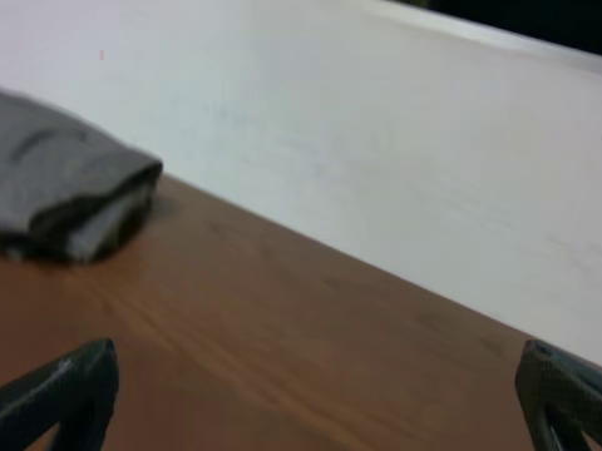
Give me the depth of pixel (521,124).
About 20.3 inches

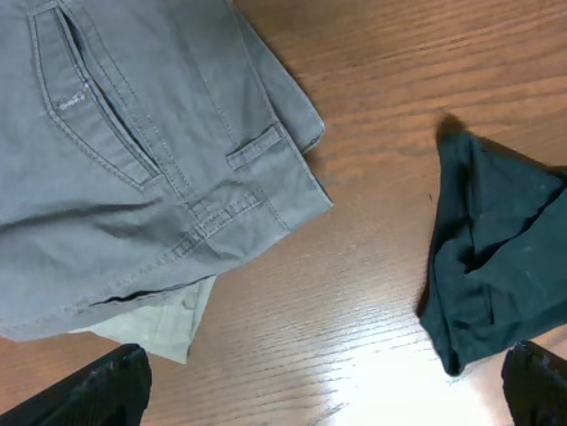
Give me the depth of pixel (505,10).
About 13.4 inches

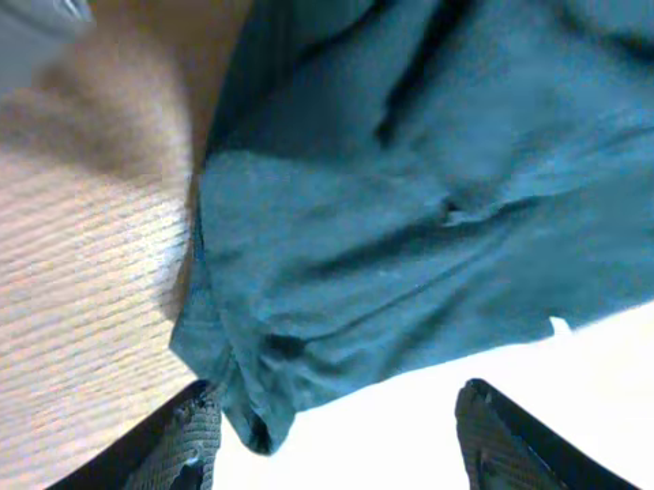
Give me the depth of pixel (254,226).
About 5.2 inches

